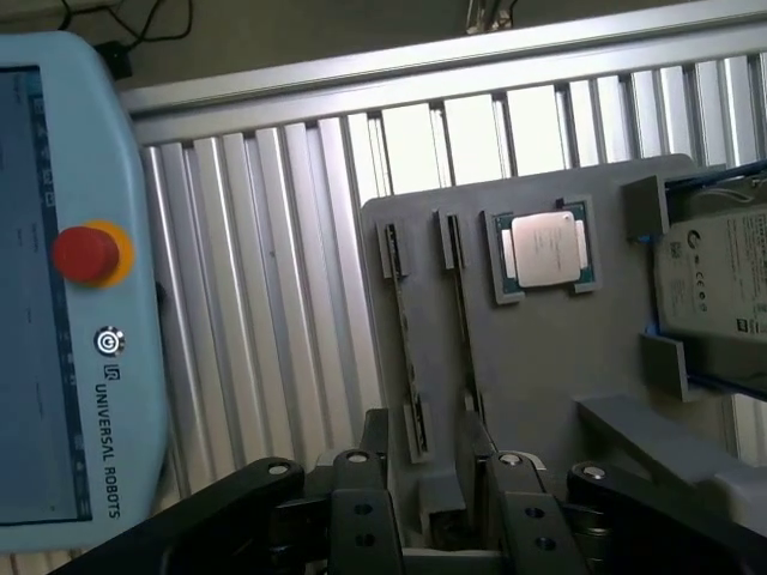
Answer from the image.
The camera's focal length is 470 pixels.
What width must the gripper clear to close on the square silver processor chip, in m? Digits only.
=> 0.04
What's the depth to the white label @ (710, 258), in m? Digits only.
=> 0.23
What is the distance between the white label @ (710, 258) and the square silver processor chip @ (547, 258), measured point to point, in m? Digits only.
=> 0.08
